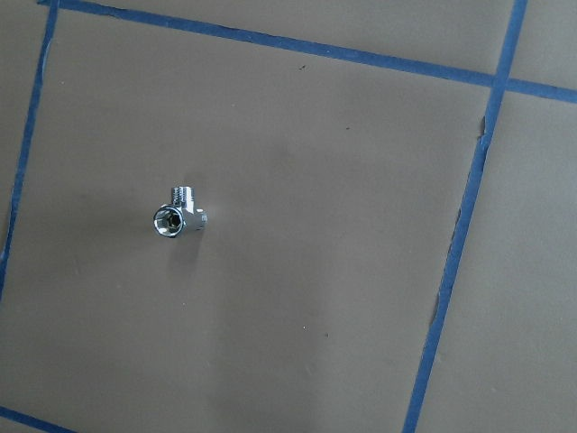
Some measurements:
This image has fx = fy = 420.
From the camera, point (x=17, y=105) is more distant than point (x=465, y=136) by 5.5 centimeters.
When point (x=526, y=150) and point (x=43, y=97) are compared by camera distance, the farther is point (x=43, y=97).
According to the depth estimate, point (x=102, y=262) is 38.8 centimeters from the camera.
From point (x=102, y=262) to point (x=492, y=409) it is 36.5 centimeters.
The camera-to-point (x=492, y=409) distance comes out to 34.5 centimeters.
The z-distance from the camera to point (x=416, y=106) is 34.5 centimeters.
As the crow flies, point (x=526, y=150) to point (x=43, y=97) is 42.9 centimeters.
